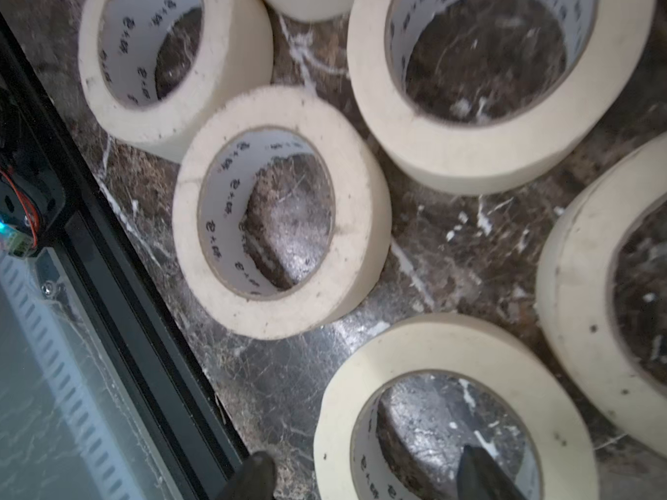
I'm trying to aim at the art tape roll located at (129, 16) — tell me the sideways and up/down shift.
left: 0.150 m, then up: 0.133 m

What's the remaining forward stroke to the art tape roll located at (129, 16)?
0.187 m

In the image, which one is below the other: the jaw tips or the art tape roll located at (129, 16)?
the jaw tips

